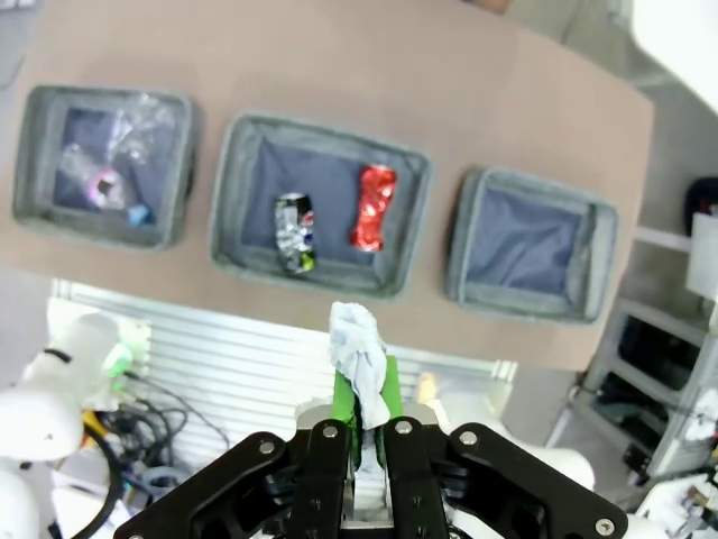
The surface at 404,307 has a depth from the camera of 676 millimeters.
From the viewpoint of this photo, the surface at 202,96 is 546 millimeters away.
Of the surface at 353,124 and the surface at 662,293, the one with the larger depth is the surface at 662,293.
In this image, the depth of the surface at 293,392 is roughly 839 millimeters.
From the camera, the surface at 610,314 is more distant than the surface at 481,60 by 1127 millimeters.
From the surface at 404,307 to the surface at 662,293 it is 1914 millimeters.
